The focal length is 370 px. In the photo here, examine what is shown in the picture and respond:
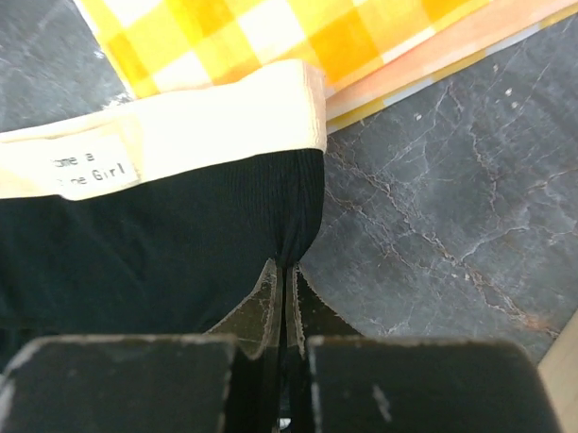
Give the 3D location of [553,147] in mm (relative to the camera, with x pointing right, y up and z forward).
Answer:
(137, 36, 188)

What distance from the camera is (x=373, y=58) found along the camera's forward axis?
179 mm

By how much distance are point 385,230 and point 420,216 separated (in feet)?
0.07

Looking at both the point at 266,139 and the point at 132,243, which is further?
the point at 132,243

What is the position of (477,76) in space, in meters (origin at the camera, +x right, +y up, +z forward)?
(0.094, 0.069, 0.182)

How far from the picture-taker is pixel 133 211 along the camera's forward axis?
0.21 meters

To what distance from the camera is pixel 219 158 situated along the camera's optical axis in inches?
7.77

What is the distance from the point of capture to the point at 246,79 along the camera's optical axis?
18.1 cm

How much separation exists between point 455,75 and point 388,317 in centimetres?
14.1

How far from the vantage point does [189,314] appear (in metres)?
0.23

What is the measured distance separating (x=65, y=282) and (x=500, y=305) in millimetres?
268

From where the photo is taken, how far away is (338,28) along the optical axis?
0.18 metres

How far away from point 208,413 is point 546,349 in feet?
0.85

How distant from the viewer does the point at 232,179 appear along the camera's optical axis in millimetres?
199

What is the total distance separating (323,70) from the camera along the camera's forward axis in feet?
0.60

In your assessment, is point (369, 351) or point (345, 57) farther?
point (345, 57)

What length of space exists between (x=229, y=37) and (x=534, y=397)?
7.50 inches

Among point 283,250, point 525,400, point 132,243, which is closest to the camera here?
point 525,400

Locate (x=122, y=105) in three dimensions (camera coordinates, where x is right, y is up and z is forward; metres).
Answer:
(-0.089, 0.059, 0.197)

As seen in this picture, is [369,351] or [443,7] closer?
[369,351]

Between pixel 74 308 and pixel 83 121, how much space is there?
0.12 m

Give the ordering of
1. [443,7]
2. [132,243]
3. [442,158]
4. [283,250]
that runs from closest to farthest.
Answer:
[283,250] → [443,7] → [442,158] → [132,243]

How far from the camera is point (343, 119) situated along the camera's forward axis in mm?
191
